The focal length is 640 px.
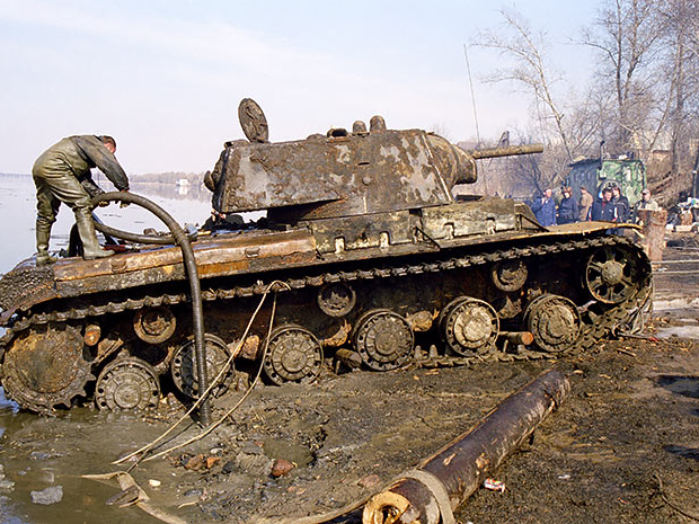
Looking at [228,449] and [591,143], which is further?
[591,143]

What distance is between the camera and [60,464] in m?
5.76

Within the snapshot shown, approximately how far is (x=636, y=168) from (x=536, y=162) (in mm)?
8204

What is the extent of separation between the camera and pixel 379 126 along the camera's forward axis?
28.7 ft

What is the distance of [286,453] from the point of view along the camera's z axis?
594 cm

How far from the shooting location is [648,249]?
15.7 m

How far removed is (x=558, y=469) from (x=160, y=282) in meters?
4.31

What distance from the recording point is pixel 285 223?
8.39m

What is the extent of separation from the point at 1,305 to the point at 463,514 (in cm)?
497

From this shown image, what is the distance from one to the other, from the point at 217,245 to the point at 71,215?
1356 inches

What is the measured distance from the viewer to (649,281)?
8.77 meters

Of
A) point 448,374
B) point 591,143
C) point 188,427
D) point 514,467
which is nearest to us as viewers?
point 514,467

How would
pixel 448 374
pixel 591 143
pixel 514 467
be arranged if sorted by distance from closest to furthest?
1. pixel 514 467
2. pixel 448 374
3. pixel 591 143

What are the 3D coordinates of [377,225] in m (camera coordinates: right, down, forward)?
(0.34, -0.44, 7.77)

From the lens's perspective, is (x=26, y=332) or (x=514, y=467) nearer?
(x=514, y=467)

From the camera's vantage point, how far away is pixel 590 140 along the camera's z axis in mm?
31442

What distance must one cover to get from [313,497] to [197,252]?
305cm

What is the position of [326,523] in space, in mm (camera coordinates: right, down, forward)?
(-162, 1834, 4485)

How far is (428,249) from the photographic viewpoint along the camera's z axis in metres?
7.78

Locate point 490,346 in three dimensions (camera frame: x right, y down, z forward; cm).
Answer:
(188, 112, 849)

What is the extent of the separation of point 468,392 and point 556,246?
2.31 metres

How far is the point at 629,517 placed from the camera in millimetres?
4333
